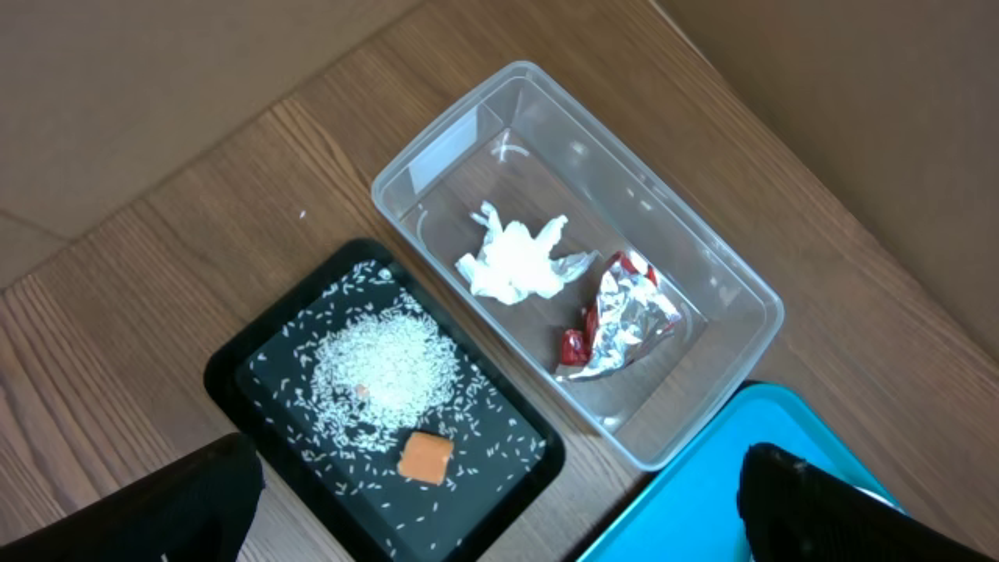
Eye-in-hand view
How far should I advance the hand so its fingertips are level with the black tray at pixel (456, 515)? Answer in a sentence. For the fingertips to be even with the black tray at pixel (456, 515), the arm must advance 23.9 cm.
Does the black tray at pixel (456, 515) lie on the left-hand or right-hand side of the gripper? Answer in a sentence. To reach the black tray at pixel (456, 515), the hand has to go left.
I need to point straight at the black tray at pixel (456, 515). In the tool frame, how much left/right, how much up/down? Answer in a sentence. The alignment correction needed for the black tray at pixel (456, 515) in the end effector's frame is 3.9 cm left and 31.0 cm down.
